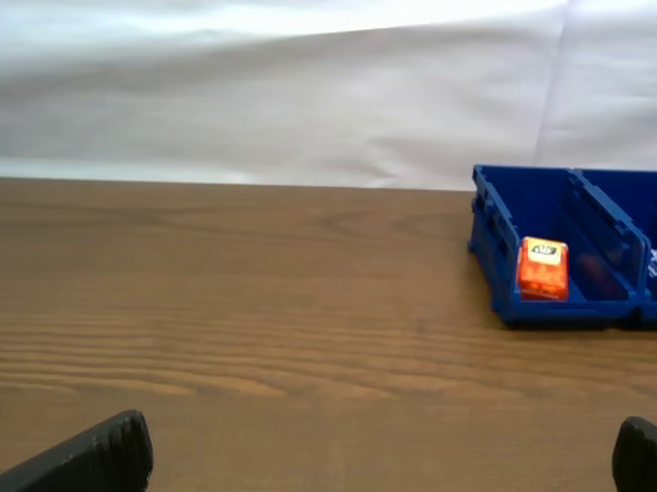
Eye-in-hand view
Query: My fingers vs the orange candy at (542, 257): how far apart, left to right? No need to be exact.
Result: Right 12 cm
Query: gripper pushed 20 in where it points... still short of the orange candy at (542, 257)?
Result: No
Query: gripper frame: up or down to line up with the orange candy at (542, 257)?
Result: Down
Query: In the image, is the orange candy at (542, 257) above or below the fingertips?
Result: Above
